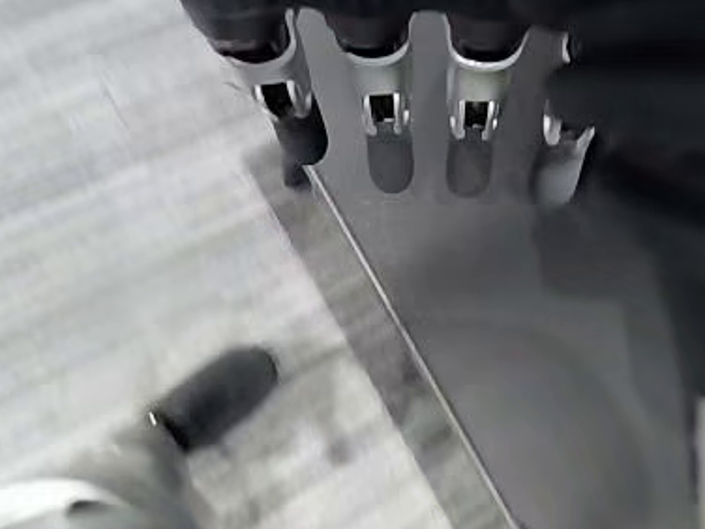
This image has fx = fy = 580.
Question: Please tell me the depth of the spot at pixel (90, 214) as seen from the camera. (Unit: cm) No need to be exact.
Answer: Estimated at 63 cm.

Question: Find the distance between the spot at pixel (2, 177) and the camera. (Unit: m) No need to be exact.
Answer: About 0.63 m from the camera.

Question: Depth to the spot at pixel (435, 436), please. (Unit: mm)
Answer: Roughly 636 mm from the viewpoint.

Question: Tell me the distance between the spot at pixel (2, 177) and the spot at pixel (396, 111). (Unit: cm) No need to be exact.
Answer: My estimate is 57 cm.

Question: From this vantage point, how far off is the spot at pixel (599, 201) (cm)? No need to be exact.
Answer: Depth: 8 cm.

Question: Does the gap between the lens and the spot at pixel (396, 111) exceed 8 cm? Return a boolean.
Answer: true

